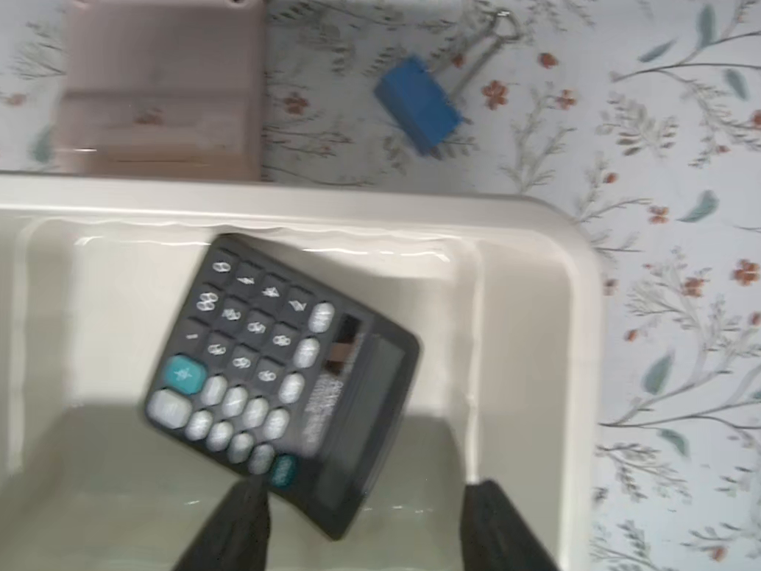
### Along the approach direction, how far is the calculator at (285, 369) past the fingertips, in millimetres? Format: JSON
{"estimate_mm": 162}

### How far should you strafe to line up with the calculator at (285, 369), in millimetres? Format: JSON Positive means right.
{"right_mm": -51}

